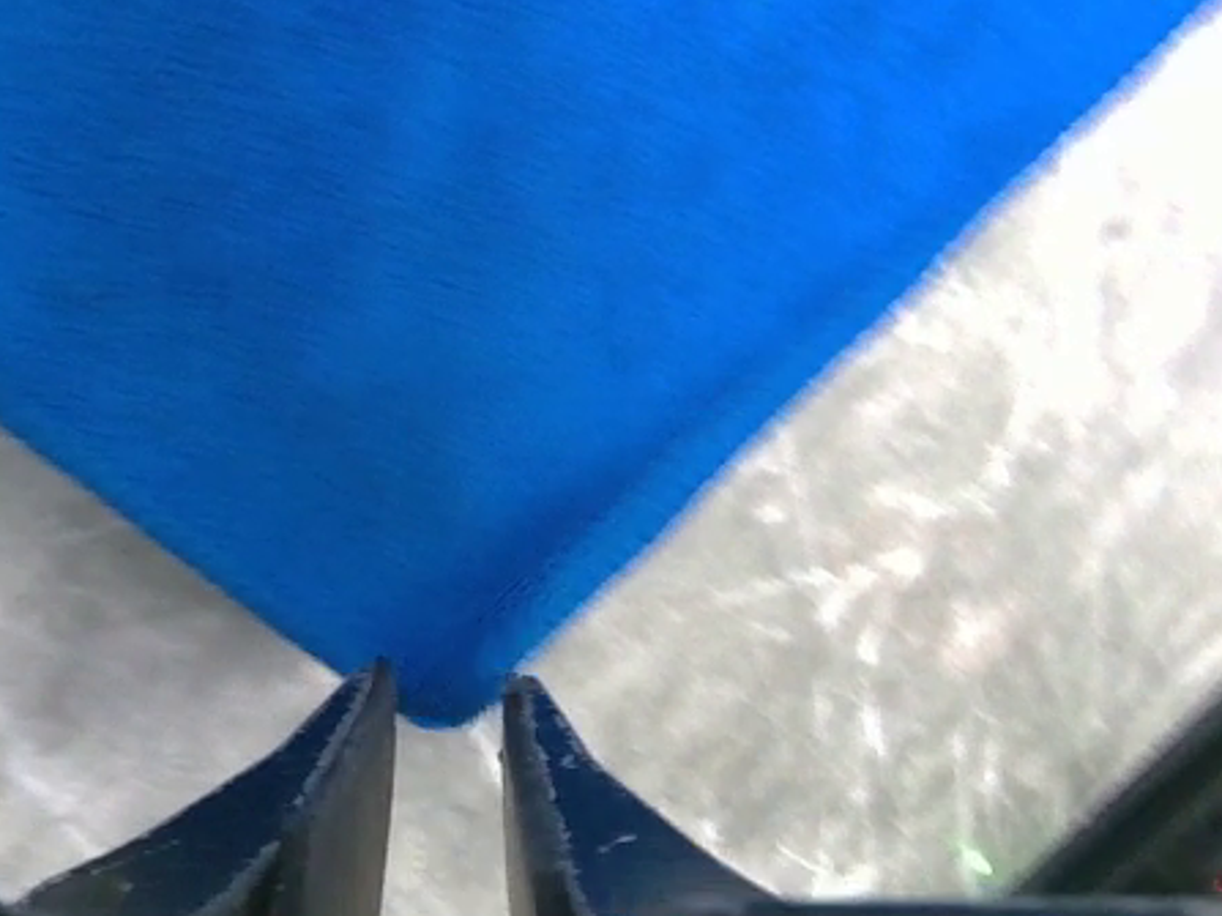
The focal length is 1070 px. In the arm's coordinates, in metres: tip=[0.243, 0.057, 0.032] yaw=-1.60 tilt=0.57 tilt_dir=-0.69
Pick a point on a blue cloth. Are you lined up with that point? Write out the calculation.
Blue cloth: pixel (395, 247)
Spot straight below the gripper: (406, 630)
Error right in the picture: about -0.001 m
Error up in the picture: about 0.059 m
Picture right, in the arm's axes = (cos(yaw), sin(yaw)) = (cos(-1.60), sin(-1.60)) = (-0.029, -1.000)
Picture up, in the arm's axes = (-sin(yaw), cos(yaw)) = (1.000, -0.029)
Move = error right * picture right + error up * picture up = -0.001 * (-0.029, -1.000) + 0.059 * (1.000, -0.029) = (0.059, -0.001) m
New position = tip + move = (0.243, 0.057) + (0.059, -0.001) = (0.302, 0.056) m
Length of the move = sqrt(0.059^2 + (-0.001)^2) = 0.059 m
Lined up (within 0.02 m)? 0.059 >= 0.02, so no
